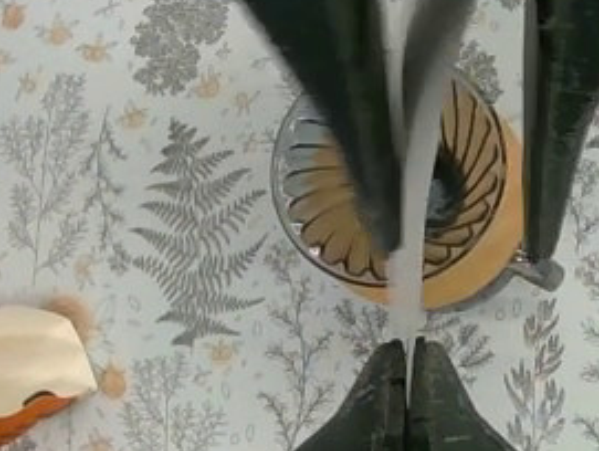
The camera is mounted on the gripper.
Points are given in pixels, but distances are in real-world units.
**Question:** Checking: how far is point x=323, y=231 from point x=32, y=122?
**Answer:** 0.331 m

**Question:** Point x=111, y=122 is how far from the camera?
**Answer:** 0.639 m

**Question:** How far into the scene is point x=323, y=231, counting from the camera?
**Answer:** 0.413 m

